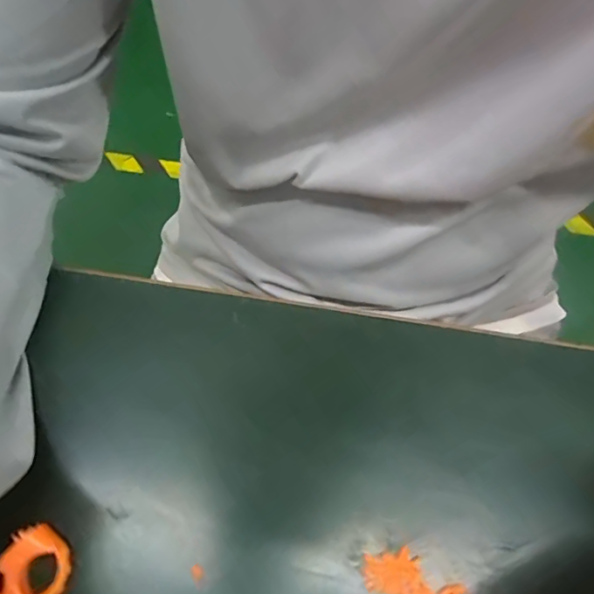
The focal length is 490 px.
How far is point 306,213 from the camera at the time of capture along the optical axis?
34.6cm

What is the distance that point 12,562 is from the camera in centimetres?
18.6

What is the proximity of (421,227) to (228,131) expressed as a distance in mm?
142

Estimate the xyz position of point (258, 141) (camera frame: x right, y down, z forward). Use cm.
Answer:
(-2.3, -9.3, 29.5)

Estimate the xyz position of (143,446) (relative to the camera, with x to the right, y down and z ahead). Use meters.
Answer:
(-0.162, 0.158, 0.511)

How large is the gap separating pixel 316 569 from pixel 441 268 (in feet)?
0.89

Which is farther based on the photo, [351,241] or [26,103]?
[351,241]

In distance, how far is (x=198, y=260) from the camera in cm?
43.9

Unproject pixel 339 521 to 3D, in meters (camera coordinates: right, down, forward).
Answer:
(0.038, 0.201, 0.441)

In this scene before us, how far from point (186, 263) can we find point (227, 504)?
24.3 centimetres

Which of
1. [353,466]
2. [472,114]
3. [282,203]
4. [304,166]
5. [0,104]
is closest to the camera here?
[0,104]

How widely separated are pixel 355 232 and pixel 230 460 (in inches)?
11.49

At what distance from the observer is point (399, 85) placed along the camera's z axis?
10.12 inches

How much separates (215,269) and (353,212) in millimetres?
149

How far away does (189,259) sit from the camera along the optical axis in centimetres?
44.6

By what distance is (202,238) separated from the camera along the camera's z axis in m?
0.42

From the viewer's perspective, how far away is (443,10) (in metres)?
0.22

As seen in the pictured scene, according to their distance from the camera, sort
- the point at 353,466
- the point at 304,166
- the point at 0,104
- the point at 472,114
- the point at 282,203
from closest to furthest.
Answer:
the point at 0,104 → the point at 472,114 → the point at 304,166 → the point at 282,203 → the point at 353,466

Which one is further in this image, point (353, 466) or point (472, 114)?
point (353, 466)

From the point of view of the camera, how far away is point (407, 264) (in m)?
0.35

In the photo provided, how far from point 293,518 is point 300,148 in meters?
0.34

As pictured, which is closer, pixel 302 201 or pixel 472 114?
pixel 472 114

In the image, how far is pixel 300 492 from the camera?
0.48 meters
